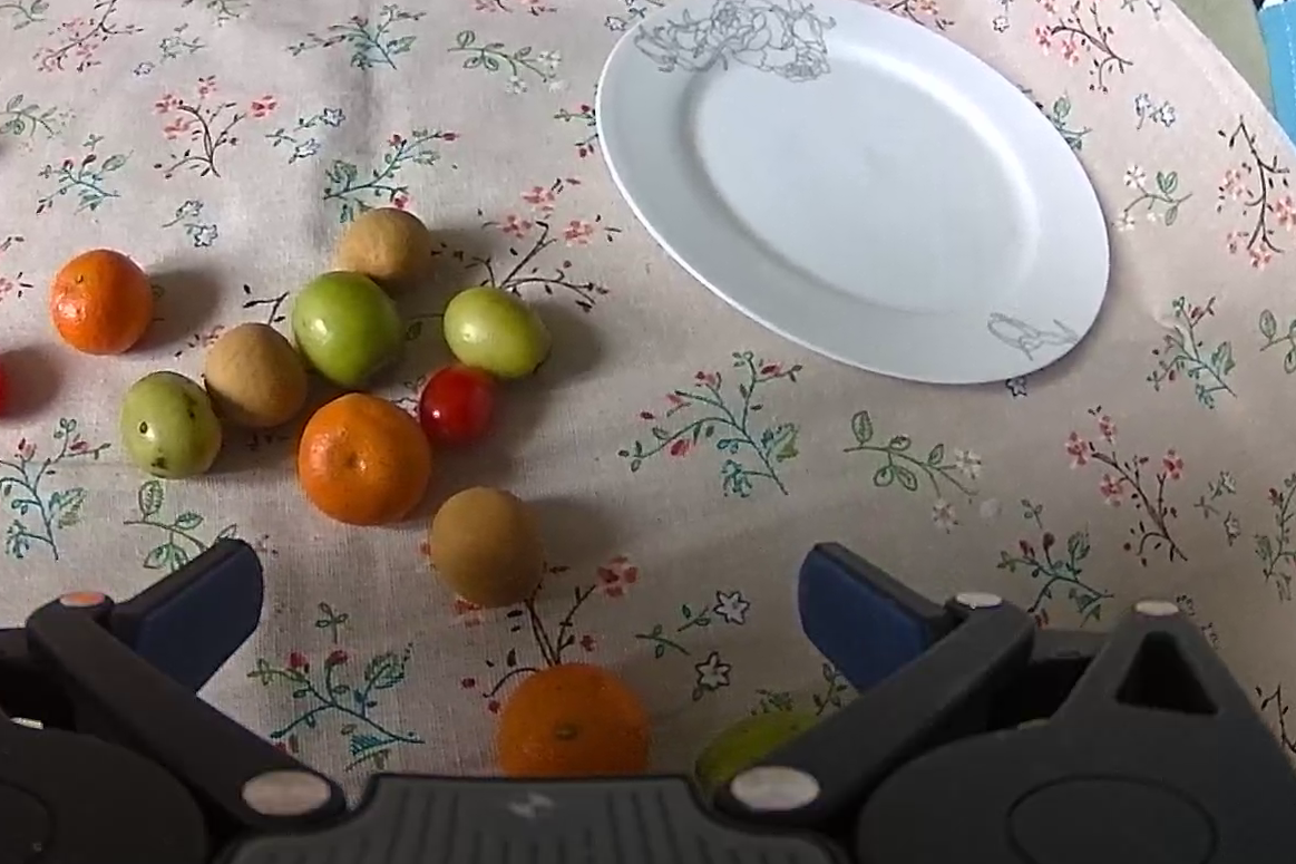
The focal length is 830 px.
Measured along the camera's axes, the move that sends the white plate at column 840, row 170 to where the red cherry tomato at column 457, row 401 is comes to 13 centimeters left, 8 centimeters down and 8 centimeters back.
Left/right direction to push the red cherry tomato at column 457, row 401 to the green fruit at column 172, row 432: left.
Looking at the image, the green fruit at column 172, row 432 is positioned relative to the white plate at column 840, row 170 in this vertical direction: down.
toward the green fruit at column 172, row 432, the camera-relative depth direction for the white plate at column 840, row 170: closer
